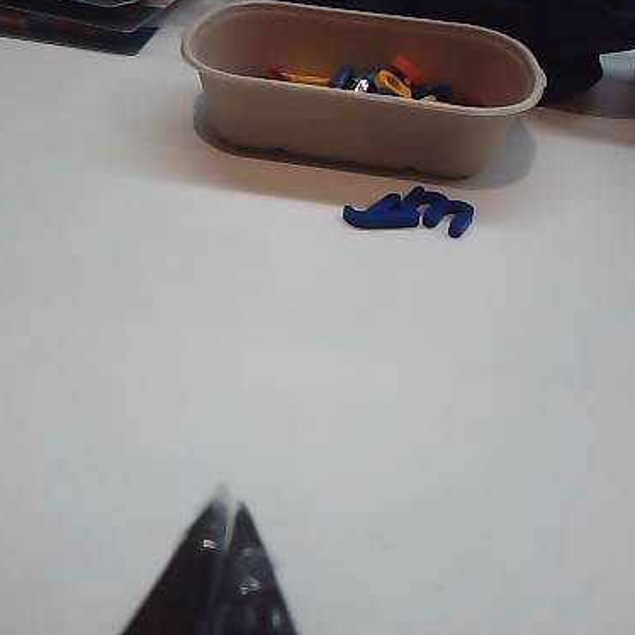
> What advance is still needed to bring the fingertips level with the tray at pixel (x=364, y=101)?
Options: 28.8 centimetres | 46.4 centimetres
28.8 centimetres
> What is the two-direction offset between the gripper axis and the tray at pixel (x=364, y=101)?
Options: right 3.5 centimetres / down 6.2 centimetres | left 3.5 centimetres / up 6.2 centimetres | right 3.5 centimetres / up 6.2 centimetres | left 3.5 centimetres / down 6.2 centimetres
right 3.5 centimetres / down 6.2 centimetres
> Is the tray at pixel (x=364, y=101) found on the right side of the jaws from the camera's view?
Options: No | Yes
Yes
